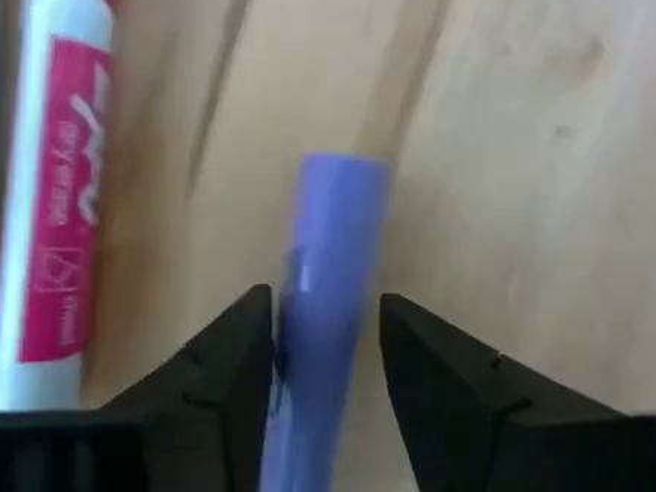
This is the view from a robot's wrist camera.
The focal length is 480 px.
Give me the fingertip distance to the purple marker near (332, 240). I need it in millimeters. 23 millimetres
